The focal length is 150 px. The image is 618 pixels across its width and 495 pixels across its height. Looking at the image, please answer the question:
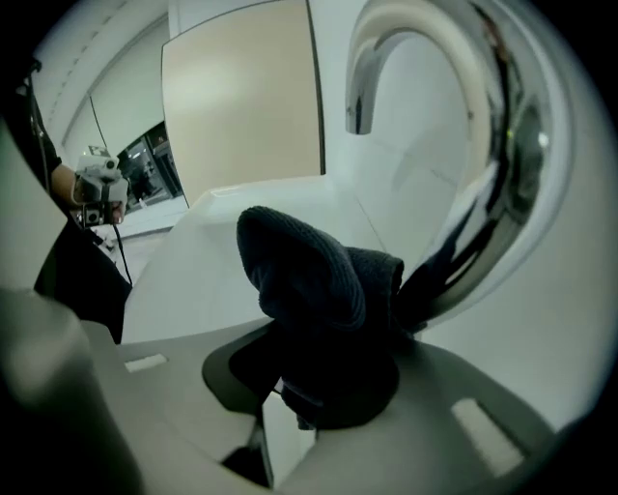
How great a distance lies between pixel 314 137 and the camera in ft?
2.088

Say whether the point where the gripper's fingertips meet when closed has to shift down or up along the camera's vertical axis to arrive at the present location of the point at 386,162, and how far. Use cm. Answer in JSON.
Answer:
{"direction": "up", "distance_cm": 16.7}

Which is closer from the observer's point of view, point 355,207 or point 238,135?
point 355,207

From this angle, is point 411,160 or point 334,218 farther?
point 334,218

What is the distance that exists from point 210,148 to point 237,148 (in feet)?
0.559

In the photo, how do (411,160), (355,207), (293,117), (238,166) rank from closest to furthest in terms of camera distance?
(411,160) < (355,207) < (293,117) < (238,166)

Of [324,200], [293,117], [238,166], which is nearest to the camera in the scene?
[324,200]

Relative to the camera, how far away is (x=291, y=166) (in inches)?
28.60

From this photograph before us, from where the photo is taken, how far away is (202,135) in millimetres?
602

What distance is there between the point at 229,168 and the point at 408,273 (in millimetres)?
921

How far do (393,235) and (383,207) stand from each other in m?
0.047

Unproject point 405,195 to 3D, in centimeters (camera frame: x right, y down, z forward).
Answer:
(11.5, -5.6, 14.3)

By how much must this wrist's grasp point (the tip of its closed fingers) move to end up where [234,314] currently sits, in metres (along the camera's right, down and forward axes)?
(-0.170, 0.123, 0.219)

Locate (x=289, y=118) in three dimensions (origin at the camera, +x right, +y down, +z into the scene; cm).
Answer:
(-7.6, -62.6, 58.6)

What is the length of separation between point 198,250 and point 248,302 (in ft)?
0.699

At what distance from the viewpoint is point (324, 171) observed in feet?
2.405

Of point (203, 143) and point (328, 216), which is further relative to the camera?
point (203, 143)

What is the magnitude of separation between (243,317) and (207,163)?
0.861 m

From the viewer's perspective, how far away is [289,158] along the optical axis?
700 millimetres

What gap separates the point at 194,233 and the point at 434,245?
523 millimetres

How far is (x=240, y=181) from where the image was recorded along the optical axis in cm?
76.6

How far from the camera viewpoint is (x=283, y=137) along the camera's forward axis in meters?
0.642

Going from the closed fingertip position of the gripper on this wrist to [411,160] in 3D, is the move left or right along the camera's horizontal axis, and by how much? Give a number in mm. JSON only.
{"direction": "right", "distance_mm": 120}

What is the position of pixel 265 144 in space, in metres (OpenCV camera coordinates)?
(-0.206, -0.524, 0.660)

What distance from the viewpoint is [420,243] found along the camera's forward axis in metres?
0.123

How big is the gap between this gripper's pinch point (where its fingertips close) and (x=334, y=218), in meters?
0.270

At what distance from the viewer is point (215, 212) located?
0.422 meters
